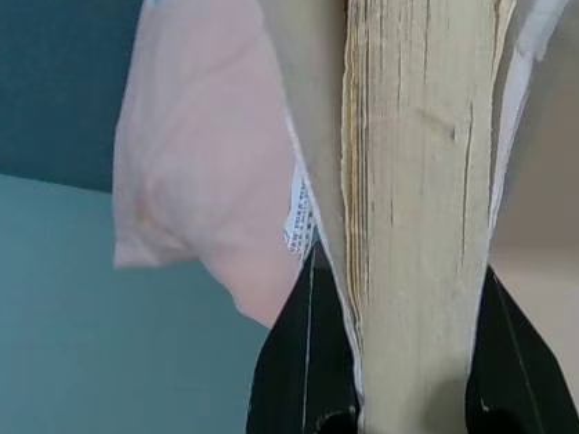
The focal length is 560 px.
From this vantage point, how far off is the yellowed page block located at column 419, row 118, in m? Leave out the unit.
0.070
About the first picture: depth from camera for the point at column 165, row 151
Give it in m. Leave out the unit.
0.420
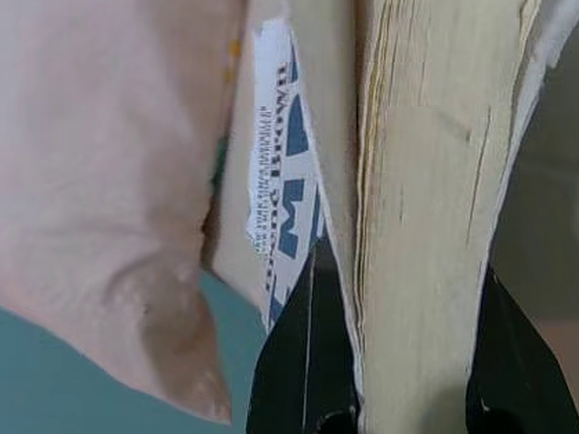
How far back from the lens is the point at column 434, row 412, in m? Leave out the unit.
0.069
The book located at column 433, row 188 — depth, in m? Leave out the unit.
0.066
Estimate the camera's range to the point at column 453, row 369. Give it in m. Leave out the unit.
0.068
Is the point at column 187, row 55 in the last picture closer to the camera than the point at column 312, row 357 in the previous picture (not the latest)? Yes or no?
No.
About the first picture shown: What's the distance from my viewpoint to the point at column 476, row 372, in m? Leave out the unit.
0.071
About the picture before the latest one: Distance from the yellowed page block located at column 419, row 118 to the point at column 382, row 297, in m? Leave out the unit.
0.023
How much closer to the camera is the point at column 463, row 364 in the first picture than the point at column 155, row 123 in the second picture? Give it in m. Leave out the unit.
0.239
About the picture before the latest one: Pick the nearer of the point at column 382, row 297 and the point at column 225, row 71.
point at column 382, row 297
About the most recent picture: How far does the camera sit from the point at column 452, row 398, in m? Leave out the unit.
0.068
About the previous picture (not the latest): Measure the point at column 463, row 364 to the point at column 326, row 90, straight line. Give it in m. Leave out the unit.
0.040
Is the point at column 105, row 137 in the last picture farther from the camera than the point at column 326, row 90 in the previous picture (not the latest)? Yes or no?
Yes.
